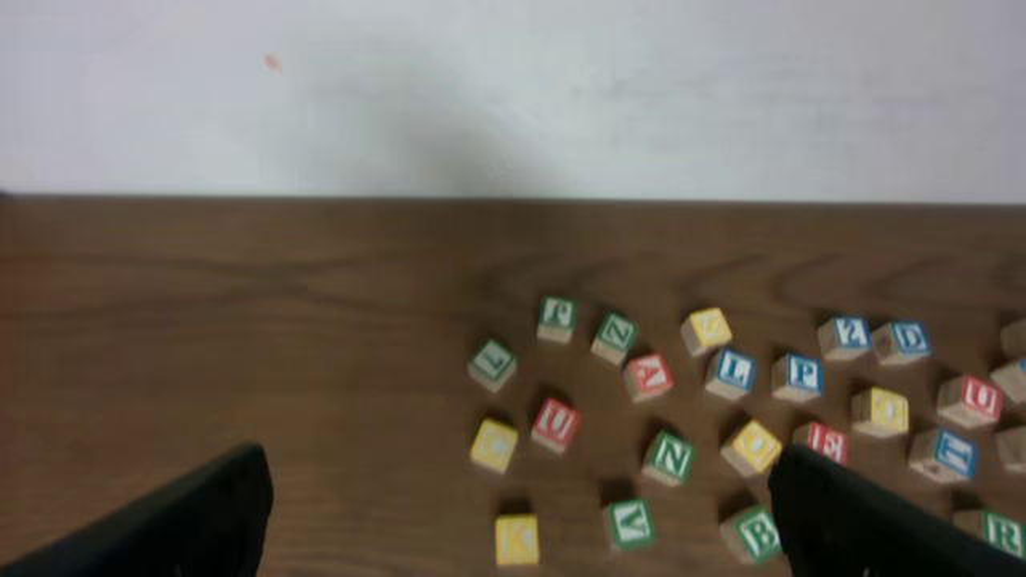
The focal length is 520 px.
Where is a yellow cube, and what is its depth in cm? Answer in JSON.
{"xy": [518, 550], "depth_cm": 37.5}
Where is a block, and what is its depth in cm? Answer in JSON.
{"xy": [946, 454], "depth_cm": 41.5}
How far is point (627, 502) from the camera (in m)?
0.393
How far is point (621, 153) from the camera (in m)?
0.498
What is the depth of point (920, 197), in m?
0.564
